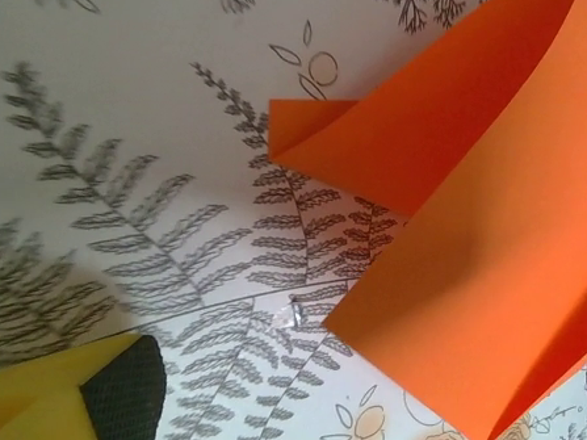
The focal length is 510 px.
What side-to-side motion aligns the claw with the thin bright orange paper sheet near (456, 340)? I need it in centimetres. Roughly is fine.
2 centimetres right.

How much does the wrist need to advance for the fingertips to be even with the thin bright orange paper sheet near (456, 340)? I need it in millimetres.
17 millimetres.

